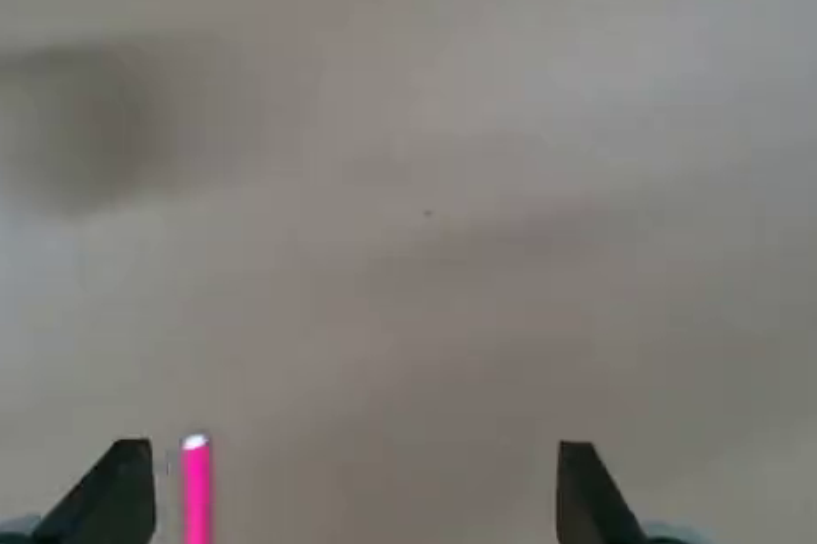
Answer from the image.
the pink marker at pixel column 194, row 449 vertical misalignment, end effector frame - Down by 153 mm
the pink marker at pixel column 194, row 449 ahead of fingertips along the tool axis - 327 mm
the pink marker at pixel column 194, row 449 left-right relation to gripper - Left
